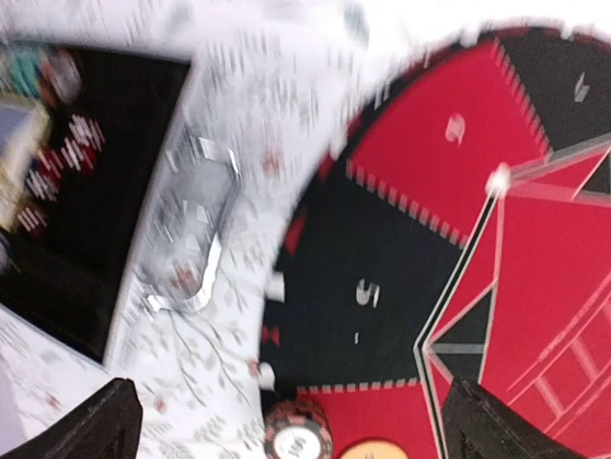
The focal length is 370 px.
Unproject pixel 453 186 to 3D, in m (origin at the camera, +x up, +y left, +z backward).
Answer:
(0.026, -0.091, -0.216)

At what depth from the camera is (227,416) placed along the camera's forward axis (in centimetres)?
22.1

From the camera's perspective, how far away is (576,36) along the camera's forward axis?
0.214 meters

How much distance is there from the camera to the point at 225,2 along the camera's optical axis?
232 mm

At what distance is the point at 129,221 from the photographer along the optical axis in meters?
0.197

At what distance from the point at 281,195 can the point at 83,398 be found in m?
0.213

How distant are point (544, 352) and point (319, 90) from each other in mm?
230

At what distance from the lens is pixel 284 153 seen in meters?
0.225

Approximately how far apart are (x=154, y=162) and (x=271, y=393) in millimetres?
156

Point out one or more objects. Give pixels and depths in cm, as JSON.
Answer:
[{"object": "metal handle", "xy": [195, 231], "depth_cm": 22.6}, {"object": "dark-and-white chip", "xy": [298, 438], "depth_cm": 18.9}]

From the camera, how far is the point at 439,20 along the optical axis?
222mm

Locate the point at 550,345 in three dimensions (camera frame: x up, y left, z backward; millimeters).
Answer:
(-79, -165, -208)

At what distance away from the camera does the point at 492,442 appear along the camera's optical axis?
0.070 m

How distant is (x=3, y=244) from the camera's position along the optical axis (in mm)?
216

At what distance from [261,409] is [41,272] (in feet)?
0.588
